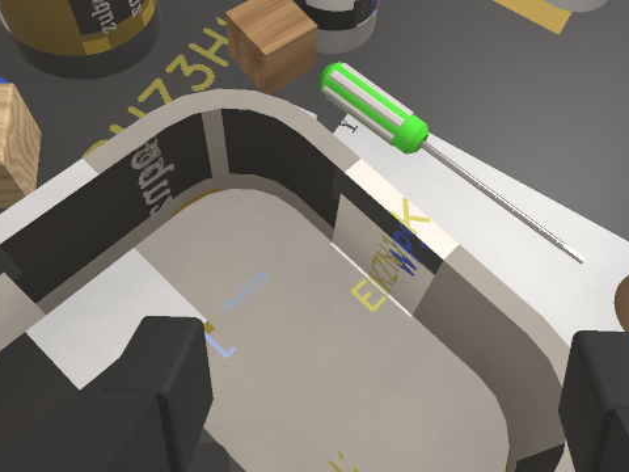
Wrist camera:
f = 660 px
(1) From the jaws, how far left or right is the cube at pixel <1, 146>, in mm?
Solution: Compared with the fingertips, the cube at pixel <1, 146> sits off to the side by 133 mm to the left.
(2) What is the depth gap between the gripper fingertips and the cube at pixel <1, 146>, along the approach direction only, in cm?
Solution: The approach-axis offset between the TCP and the cube at pixel <1, 146> is 11.6 cm.
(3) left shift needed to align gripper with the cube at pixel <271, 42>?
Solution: yes
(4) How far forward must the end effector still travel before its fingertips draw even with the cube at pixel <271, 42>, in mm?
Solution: Measured along the approach axis, the fingertips are short of the cube at pixel <271, 42> by 179 mm.
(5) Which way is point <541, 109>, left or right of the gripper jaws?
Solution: Horizontally, point <541, 109> is offset from the gripper to the right.
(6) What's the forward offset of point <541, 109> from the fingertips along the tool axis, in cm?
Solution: Moving straight along its axis, the tool tip reaches the level of point <541, 109> after 20.8 cm.
